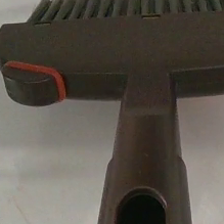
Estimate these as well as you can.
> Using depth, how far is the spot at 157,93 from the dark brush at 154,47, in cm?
Roughly 3.0 cm
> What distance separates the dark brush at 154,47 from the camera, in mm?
Roughly 157 mm
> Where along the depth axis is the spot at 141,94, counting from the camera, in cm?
Roughly 13.4 cm
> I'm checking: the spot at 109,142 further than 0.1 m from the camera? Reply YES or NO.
YES
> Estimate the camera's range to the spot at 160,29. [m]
Roughly 0.165 m
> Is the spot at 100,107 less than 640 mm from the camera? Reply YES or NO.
YES
